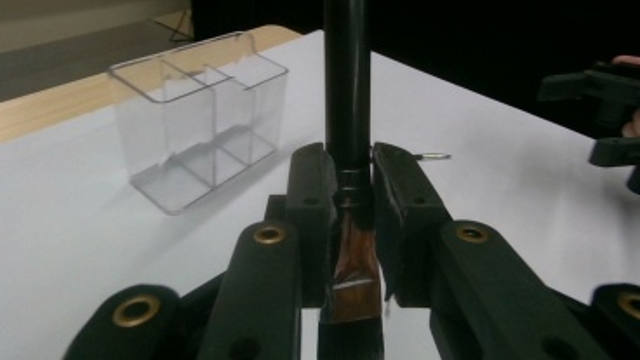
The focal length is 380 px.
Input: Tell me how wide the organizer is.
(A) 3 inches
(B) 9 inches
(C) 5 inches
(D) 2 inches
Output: (C)
